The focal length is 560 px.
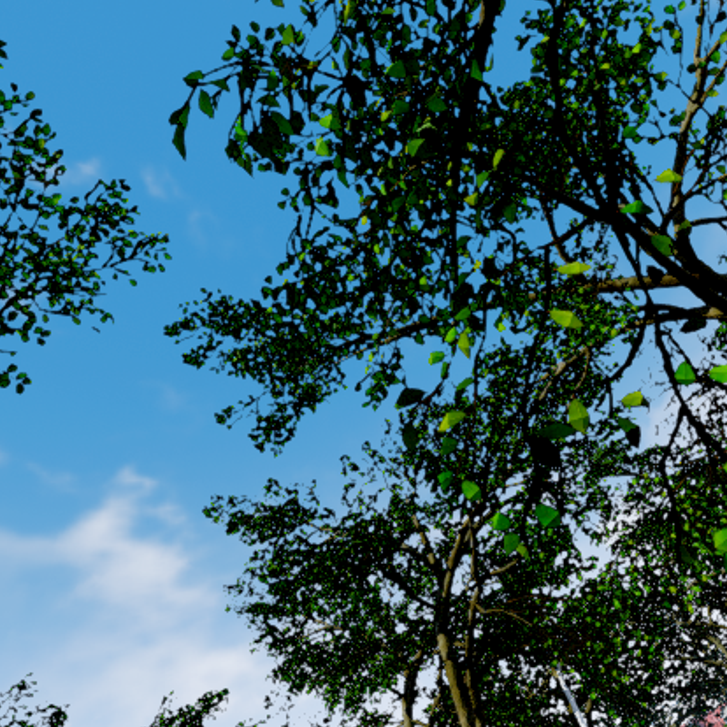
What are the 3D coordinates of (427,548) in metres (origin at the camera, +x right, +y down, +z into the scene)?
(2.13, 5.99, 17.38)

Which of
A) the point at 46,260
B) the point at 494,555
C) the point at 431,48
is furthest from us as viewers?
the point at 494,555

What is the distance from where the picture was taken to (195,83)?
2675mm

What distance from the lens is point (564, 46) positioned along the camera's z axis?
5795 mm

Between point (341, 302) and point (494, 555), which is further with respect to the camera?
point (494, 555)

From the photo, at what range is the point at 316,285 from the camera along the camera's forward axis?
19.8ft

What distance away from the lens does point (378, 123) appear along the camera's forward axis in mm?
6216

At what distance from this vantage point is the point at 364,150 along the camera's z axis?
3187 millimetres

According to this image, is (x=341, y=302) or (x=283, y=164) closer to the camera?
(x=283, y=164)

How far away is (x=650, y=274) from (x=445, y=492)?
27.5 feet

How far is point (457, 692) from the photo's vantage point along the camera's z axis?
13670mm

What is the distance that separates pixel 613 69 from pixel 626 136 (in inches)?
132

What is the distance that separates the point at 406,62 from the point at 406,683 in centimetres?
2368

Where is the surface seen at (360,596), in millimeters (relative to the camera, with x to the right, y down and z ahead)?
(-4, 6171, 14358)

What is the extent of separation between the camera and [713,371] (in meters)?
2.25

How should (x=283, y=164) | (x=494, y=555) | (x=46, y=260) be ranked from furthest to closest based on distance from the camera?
(x=494, y=555) > (x=46, y=260) > (x=283, y=164)

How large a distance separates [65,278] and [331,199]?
486 centimetres

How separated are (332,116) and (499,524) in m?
1.96

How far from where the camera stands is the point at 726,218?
37.4 ft

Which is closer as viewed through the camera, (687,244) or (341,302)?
(341,302)

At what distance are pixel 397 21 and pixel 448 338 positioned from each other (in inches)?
193

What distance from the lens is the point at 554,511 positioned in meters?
2.02

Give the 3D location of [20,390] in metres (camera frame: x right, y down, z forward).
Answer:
(-4.13, 0.39, 7.45)
